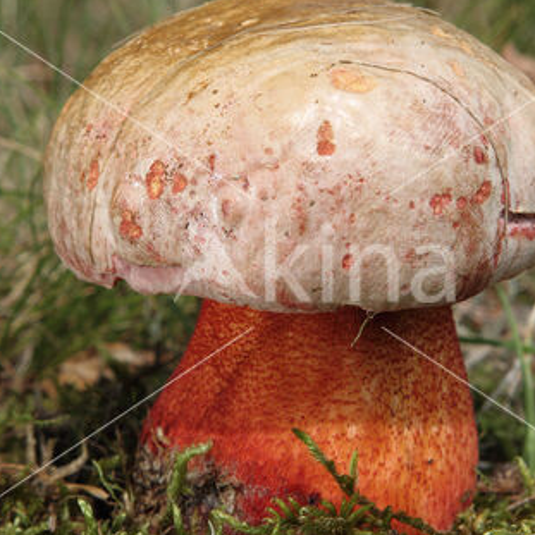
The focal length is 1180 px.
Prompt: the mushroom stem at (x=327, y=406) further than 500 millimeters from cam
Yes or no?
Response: No

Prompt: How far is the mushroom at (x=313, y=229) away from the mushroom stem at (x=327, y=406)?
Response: 51 millimeters

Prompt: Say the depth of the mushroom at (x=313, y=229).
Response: 229 millimeters

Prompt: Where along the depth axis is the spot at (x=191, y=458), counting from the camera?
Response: 268 millimeters

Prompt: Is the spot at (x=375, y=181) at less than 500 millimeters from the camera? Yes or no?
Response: Yes

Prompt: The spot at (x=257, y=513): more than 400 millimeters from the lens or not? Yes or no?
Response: No

